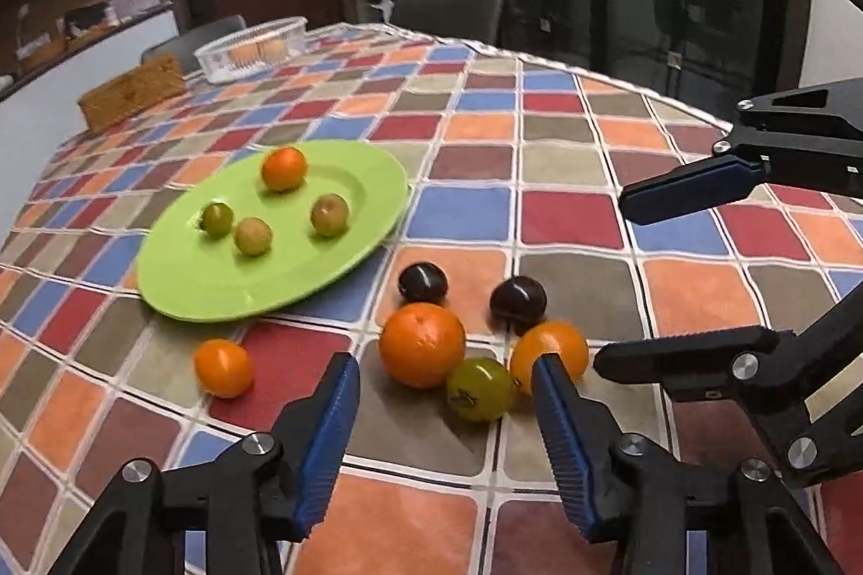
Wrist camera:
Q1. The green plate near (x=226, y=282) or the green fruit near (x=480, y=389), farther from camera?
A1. The green plate

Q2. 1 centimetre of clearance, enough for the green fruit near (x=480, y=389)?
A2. Nope

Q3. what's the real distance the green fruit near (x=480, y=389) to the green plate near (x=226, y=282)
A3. 7.4 inches

